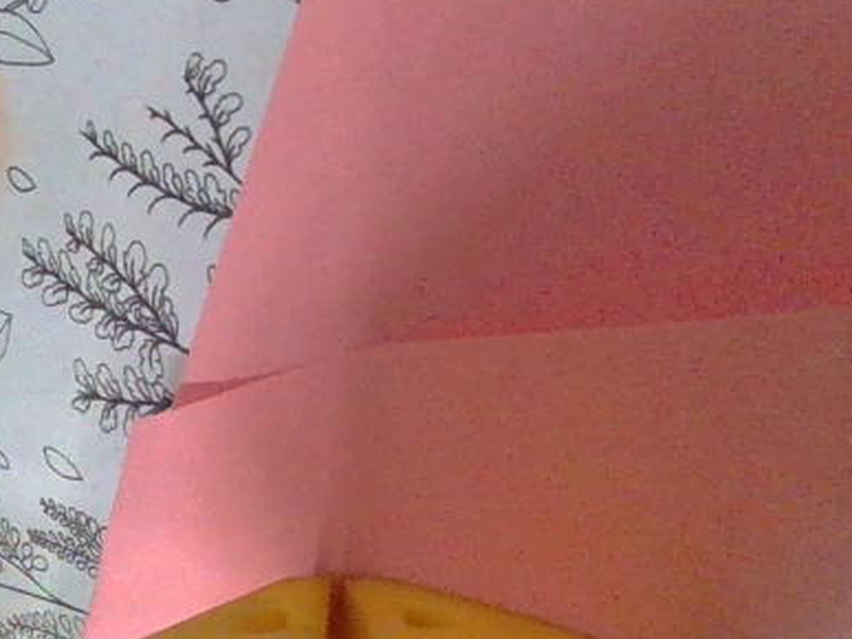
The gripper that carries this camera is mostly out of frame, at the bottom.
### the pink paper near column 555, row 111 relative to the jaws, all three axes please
1 in to the right; 2 in up; 0 in back

